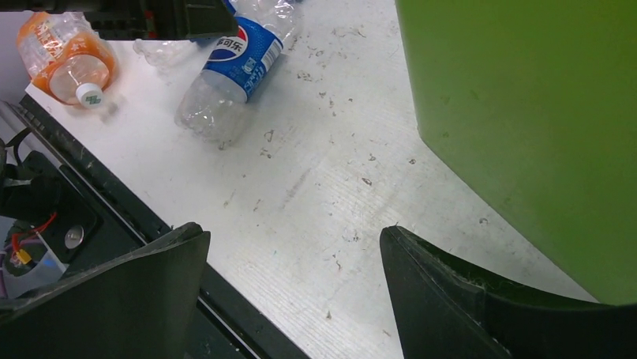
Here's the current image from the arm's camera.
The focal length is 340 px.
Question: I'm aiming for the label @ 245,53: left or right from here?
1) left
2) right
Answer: 1)

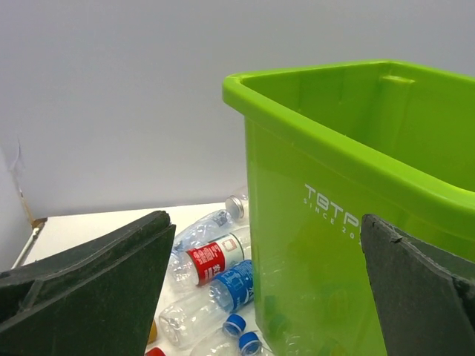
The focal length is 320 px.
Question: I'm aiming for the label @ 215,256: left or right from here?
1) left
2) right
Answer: 1)

